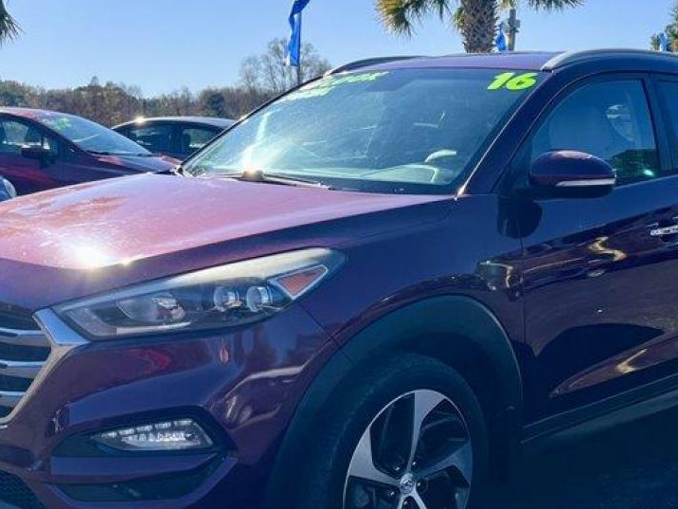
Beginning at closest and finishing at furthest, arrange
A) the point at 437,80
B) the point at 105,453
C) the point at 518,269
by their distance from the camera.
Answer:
the point at 105,453 → the point at 518,269 → the point at 437,80

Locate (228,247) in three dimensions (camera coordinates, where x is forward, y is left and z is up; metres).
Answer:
(3.03, 0.32, 0.02)

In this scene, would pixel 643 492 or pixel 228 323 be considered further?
pixel 643 492

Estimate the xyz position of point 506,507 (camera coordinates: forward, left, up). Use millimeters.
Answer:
(4209, -665, -1002)

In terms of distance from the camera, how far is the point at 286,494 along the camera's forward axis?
3011 mm

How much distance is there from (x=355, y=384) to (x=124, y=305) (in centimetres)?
71

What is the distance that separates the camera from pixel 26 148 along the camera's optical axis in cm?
927

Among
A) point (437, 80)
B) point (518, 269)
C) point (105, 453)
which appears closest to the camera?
point (105, 453)

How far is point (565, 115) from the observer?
4002 millimetres

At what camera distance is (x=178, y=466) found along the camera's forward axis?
9.38 ft

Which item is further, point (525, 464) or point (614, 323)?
point (525, 464)

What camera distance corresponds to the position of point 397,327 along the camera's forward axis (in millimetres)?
3164

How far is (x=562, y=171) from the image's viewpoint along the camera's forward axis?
137 inches

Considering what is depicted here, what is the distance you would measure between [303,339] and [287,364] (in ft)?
0.27

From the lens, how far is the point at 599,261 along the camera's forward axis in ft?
12.6

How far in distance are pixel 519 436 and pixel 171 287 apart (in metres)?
1.40

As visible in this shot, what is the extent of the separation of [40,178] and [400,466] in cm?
879

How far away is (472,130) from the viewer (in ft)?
12.6

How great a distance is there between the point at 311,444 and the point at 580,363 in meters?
1.26

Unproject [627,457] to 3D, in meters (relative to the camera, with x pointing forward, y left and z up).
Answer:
(4.86, -1.33, -0.93)

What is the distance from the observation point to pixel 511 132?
3.76m

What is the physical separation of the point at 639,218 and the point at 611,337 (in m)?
0.49

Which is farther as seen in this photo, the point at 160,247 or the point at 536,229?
the point at 536,229
